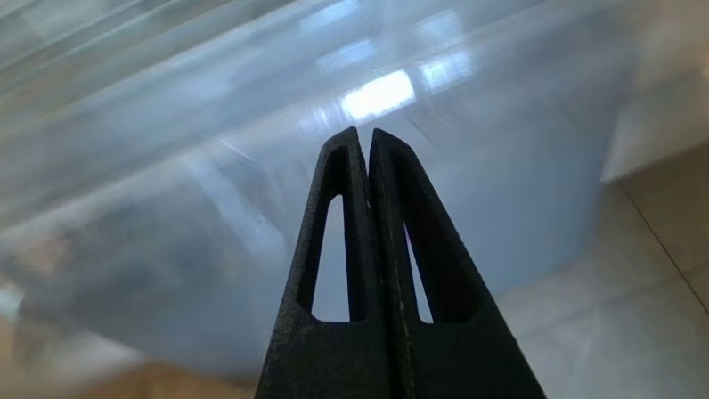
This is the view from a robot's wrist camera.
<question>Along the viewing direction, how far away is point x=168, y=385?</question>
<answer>106.1 cm.</answer>
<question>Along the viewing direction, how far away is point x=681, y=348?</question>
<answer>92.7 cm.</answer>
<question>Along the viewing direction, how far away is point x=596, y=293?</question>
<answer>98.6 cm.</answer>
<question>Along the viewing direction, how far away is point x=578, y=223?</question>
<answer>87.4 cm.</answer>
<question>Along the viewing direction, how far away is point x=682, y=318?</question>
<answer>94.4 cm.</answer>
